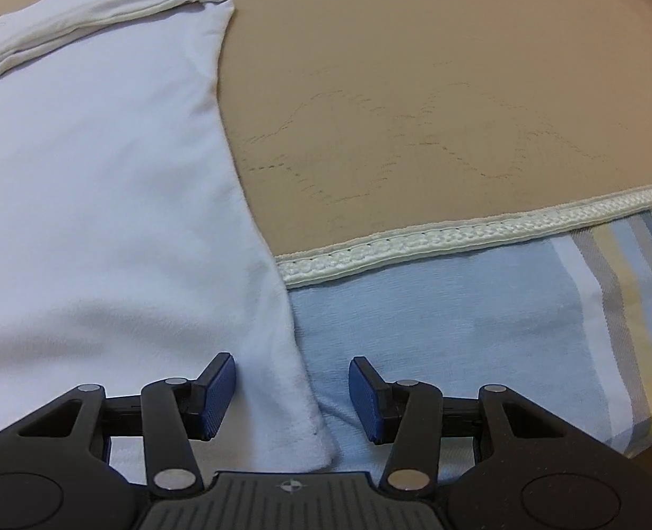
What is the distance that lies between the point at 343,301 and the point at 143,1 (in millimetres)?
304

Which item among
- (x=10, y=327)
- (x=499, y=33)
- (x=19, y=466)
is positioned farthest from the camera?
(x=499, y=33)

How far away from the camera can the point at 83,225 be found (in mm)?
175

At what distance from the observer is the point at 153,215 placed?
0.17 metres

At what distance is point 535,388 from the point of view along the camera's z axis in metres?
0.15

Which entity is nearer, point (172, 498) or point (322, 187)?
point (172, 498)

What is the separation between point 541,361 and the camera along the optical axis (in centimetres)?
15.3

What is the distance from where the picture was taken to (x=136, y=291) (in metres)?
0.16

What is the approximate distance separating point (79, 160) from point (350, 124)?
0.15 meters

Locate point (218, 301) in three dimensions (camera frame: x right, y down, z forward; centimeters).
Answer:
(-4.3, 1.5, 15.8)

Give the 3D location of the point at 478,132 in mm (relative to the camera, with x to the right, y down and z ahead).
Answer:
(85, -72, 202)

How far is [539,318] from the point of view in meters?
0.16

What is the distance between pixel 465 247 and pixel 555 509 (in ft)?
0.45

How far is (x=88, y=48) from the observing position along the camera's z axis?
0.25m

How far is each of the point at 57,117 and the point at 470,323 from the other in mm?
275

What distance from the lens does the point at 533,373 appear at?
0.494 ft

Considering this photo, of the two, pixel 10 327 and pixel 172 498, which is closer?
pixel 172 498
